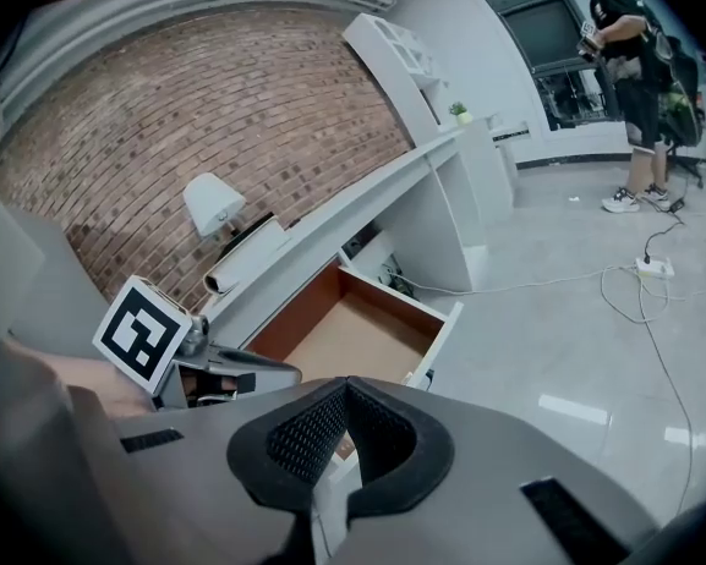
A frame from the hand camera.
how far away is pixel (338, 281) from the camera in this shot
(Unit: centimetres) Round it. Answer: 47 centimetres.
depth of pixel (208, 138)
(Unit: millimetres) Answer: 585 millimetres.
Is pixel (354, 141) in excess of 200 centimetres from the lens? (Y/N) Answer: N.
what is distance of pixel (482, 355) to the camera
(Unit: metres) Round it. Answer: 0.62 metres.
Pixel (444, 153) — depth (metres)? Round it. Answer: 0.62 metres.
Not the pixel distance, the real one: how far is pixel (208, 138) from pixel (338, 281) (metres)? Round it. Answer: 0.91 metres.
